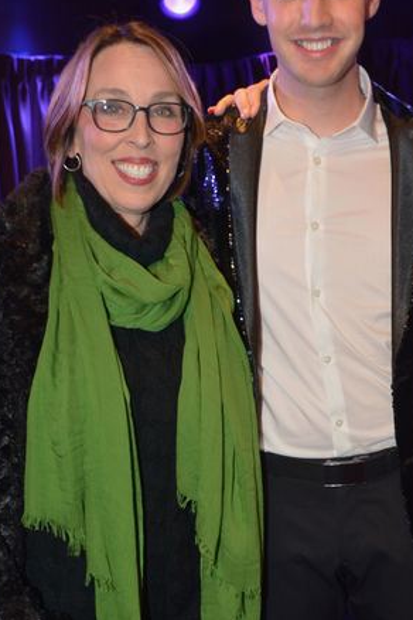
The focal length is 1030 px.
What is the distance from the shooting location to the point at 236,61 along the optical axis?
805 centimetres

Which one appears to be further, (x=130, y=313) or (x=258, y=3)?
(x=258, y=3)

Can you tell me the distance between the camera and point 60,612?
5.43ft

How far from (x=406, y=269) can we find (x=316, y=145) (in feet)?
0.99

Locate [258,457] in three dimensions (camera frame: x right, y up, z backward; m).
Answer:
(0.09, -0.26, -1.81)

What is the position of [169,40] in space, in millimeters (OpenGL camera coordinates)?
(-60, 448, -1801)

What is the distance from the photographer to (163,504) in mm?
1737

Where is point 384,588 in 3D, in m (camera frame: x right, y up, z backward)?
(0.34, -0.53, -1.89)

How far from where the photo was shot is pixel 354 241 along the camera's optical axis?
6.32ft

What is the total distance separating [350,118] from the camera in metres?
1.99

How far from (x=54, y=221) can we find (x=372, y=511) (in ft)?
2.55

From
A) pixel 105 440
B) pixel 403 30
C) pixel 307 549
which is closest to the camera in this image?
pixel 105 440

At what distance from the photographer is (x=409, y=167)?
6.36ft

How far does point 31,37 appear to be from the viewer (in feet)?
25.0

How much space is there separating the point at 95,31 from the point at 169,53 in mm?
121

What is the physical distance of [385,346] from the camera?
6.32 ft

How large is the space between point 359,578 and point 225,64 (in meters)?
6.59

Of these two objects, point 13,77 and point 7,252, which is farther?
point 13,77

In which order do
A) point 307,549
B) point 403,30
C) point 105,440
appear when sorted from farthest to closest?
point 403,30, point 307,549, point 105,440

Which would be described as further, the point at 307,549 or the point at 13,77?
the point at 13,77

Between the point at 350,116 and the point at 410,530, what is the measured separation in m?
0.79

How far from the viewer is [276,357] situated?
6.43 feet

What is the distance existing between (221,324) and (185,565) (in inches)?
16.7
